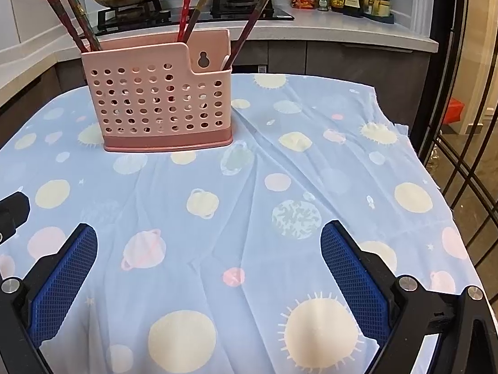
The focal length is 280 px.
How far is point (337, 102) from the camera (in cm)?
45.9
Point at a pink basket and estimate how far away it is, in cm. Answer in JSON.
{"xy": [159, 93], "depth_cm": 32.9}
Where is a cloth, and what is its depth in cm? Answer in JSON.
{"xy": [209, 316], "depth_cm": 19.2}
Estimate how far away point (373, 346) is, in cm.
14.8
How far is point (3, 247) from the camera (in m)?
0.240
